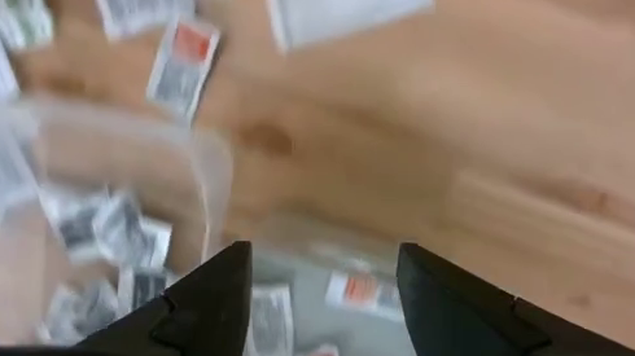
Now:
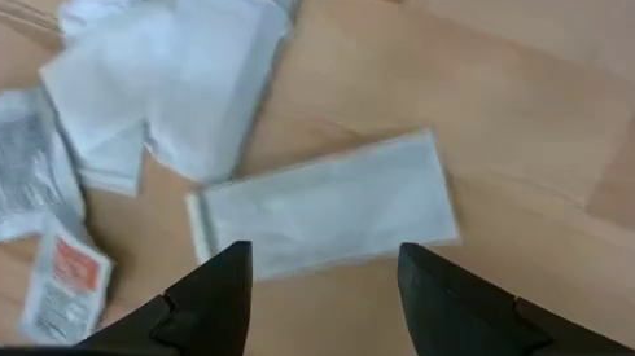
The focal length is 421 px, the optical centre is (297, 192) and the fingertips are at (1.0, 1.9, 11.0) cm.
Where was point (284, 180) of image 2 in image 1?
out of view
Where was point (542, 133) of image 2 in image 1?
out of view
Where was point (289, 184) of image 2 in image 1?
out of view
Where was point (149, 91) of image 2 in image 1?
out of view
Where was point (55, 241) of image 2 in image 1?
[176, 28]
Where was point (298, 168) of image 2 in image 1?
out of view
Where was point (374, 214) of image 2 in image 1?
out of view
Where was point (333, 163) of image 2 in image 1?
out of view
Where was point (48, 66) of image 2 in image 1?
out of view
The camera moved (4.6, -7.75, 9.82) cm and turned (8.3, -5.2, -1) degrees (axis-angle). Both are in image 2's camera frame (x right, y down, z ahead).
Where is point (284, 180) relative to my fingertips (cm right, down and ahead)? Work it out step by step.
Match in image 1: out of view, so can't triangulate
Depth by eye: about 13.2 cm
Right of the camera = (x - centre x) * depth / focal length = (284 - 297) * 13.2 / 421 = -0.4 cm
Down from the camera = (y - centre y) * depth / focal length = (180 - 192) * 13.2 / 421 = -0.4 cm
From the fingertips = (right, down, depth) - fingertips = (-0.4, -0.4, 13.2) - (1.0, 1.9, 11.0) = (-1.4, -2.3, 2.2) cm
Between the fingers? no
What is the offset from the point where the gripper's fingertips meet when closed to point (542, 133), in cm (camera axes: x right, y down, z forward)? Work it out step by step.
Match in image 1: out of view, so can't triangulate
Depth by eye: about 12.0 cm
Right of the camera = (x - centre x) * depth / focal length = (542 - 297) * 12.0 / 421 = 7.0 cm
Down from the camera = (y - centre y) * depth / focal length = (133 - 192) * 12.0 / 421 = -1.7 cm
From the fingertips = (right, down, depth) - fingertips = (7.0, -1.7, 12.0) - (1.0, 1.9, 11.0) = (6.0, -3.6, 1.0) cm
Between the fingers? no
